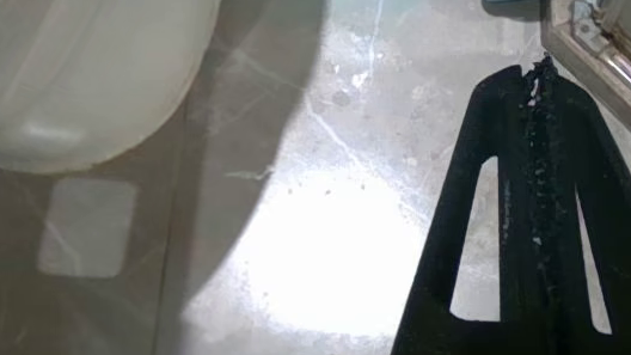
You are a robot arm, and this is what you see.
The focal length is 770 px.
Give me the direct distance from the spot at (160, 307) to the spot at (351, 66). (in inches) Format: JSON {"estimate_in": 10.5}
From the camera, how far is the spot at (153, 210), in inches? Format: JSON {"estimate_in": 28.1}
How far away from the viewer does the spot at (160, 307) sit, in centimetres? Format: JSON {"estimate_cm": 69.2}
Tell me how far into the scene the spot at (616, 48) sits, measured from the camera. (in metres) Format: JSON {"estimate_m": 0.624}
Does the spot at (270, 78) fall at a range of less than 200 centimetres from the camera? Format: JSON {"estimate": true}
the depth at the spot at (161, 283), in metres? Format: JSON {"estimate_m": 0.697}
